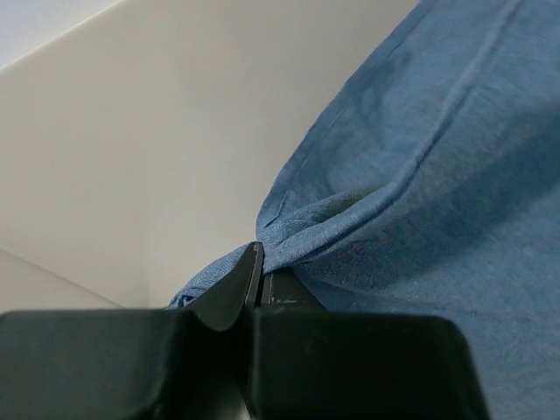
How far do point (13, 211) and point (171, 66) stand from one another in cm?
31.0

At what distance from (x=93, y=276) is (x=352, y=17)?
0.600 metres

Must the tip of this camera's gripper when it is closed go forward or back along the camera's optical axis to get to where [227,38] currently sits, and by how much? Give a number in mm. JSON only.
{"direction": "forward", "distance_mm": 251}

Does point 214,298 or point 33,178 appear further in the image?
point 33,178

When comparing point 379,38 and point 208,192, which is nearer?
point 379,38

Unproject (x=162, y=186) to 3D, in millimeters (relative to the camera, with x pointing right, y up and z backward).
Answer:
(-181, 41, -527)

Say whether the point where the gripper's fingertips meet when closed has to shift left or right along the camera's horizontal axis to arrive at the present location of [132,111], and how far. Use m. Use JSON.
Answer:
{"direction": "left", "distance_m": 0.179}

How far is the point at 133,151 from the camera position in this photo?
46.9cm

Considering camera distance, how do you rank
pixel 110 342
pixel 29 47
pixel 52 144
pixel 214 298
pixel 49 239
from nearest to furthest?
pixel 110 342 → pixel 214 298 → pixel 29 47 → pixel 52 144 → pixel 49 239

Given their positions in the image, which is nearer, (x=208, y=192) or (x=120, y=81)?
(x=120, y=81)

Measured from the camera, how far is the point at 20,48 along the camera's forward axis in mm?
352

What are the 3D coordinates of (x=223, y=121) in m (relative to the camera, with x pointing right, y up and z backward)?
(-0.078, 0.128, -0.477)

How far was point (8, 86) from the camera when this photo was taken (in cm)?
37.0

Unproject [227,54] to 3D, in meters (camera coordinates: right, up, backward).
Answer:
(-0.064, 0.192, -0.414)

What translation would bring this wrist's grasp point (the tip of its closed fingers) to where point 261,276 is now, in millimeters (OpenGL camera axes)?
(0, -2, 47)

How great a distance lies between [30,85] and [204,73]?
0.191 m

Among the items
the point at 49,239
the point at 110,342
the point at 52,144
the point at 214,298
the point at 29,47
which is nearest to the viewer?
the point at 110,342

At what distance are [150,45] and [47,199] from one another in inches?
10.56

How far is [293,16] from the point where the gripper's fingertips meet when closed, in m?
0.358

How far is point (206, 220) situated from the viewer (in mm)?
611

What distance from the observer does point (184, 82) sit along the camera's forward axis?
1.388 ft

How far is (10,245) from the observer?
1.709 ft

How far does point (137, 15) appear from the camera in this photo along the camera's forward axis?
358mm

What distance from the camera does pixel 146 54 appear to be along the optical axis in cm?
38.7

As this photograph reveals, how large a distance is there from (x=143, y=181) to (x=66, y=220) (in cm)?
13.4

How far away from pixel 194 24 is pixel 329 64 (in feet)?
0.597

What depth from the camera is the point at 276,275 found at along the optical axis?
0.103 meters
